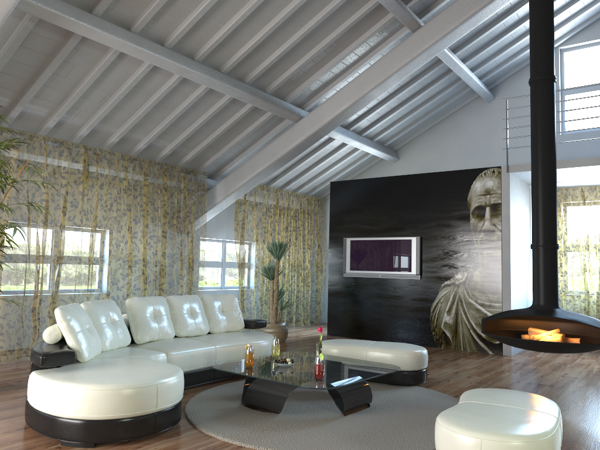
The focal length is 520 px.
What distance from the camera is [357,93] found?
22.6ft

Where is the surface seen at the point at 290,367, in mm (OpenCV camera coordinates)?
(-73, 1149, 4185)

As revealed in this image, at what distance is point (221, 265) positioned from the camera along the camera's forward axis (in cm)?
975

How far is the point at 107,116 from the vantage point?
6326 millimetres

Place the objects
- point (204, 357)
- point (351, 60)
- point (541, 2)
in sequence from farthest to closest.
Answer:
1. point (351, 60)
2. point (541, 2)
3. point (204, 357)

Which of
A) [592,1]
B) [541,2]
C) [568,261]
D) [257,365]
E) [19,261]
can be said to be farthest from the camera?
[568,261]

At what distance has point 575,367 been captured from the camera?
6.25 meters

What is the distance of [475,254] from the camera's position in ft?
24.2

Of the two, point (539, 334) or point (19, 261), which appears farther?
point (19, 261)

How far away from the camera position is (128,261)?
1498 cm

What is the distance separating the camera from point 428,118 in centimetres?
943

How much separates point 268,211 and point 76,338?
1227 centimetres

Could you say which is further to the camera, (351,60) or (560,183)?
(560,183)

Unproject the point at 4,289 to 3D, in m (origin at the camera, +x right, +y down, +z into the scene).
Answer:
(-5.62, 1.23, 9.89)

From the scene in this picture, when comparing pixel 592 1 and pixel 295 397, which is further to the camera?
pixel 592 1

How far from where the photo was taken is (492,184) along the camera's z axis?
7328 millimetres

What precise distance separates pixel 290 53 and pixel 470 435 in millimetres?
5135

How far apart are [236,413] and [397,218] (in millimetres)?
4951

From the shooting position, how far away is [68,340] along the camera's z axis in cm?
374

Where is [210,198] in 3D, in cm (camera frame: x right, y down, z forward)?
(-144, -42, 833)

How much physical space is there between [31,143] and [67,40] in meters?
6.18

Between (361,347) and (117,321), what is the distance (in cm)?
231

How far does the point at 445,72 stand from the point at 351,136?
1.76m
